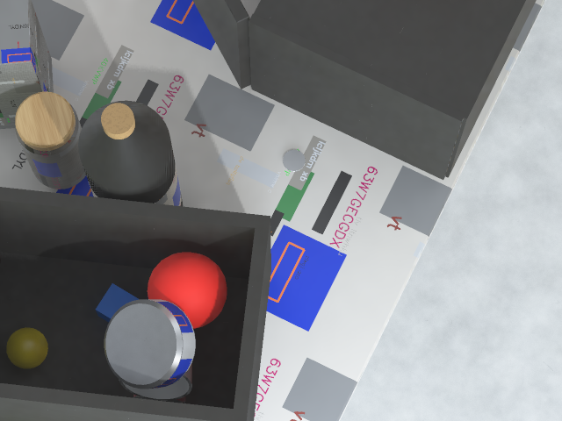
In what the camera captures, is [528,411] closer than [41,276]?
No

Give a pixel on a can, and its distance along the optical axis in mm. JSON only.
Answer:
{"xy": [149, 343], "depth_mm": 1730}

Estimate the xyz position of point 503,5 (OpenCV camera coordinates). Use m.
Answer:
(0.220, -0.202, 1.808)

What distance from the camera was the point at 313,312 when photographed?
193.3 centimetres

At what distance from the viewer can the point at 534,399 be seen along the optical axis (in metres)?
2.525

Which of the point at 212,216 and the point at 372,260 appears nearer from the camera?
the point at 212,216

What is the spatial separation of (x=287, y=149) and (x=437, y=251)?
0.648 metres

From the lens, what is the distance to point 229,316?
6.330 feet

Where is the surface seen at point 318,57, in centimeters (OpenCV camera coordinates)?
(3.7, -15.1, 180.2)

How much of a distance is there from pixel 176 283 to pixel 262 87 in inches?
12.12

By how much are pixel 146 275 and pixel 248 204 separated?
0.438ft

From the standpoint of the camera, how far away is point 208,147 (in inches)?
78.01

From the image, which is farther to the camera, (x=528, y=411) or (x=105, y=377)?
(x=528, y=411)

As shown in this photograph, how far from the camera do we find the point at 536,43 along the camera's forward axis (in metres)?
2.663

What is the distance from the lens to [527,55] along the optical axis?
265.8cm

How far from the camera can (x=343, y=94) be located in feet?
6.128

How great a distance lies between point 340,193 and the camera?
1968 mm

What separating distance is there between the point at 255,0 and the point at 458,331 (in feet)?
2.345

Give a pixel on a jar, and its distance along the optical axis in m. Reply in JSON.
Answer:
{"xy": [50, 139], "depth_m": 1.827}
